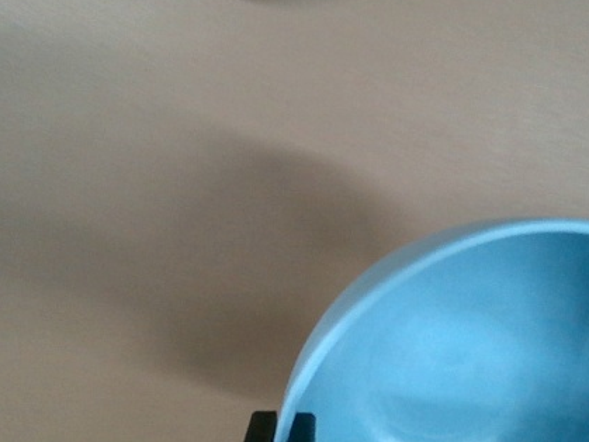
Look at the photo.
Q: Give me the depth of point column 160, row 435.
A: 30.7 cm.
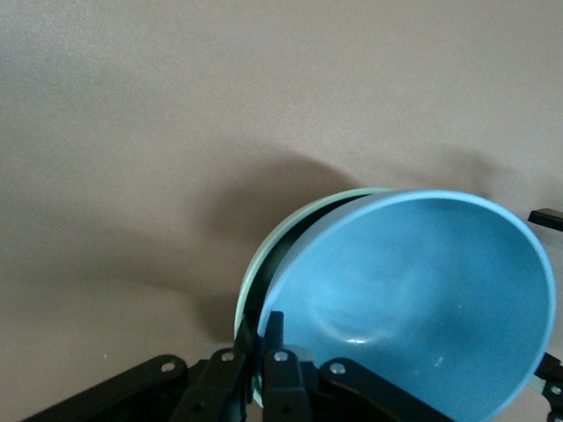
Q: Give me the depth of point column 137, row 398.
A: 9.7 cm.
